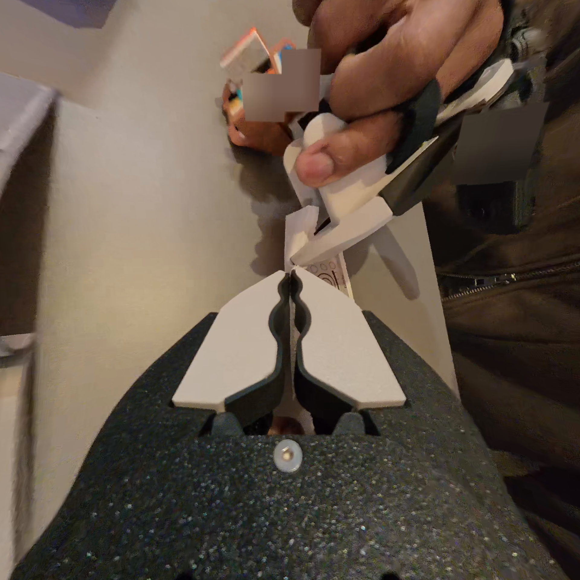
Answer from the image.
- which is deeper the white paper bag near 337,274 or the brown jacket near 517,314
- the brown jacket
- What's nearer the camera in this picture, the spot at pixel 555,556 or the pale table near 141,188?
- the pale table near 141,188
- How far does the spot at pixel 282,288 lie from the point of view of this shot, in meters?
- 0.113 m
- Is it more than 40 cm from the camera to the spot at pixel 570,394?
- nope
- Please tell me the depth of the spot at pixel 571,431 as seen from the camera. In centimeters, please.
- 20.7 cm
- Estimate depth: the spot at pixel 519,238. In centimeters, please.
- 24.8 cm
